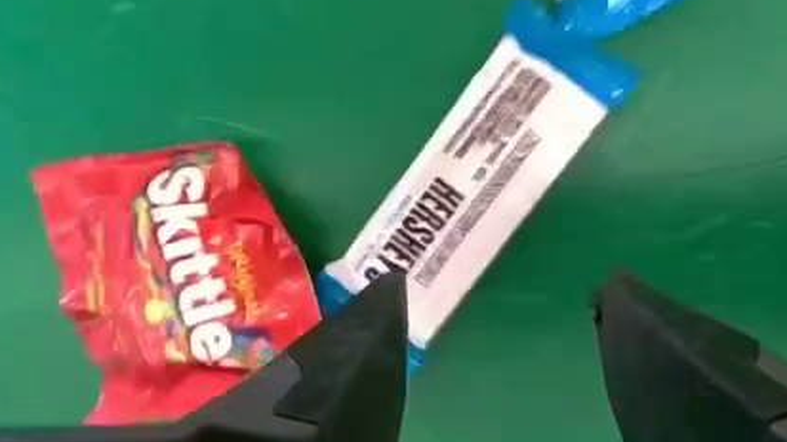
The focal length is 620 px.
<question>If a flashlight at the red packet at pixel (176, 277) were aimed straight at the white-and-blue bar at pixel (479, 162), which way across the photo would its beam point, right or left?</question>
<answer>right</answer>
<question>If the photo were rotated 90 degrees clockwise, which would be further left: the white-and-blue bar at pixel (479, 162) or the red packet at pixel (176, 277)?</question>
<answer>the red packet</answer>
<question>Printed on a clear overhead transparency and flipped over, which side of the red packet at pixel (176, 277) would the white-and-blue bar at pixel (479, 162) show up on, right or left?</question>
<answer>left</answer>
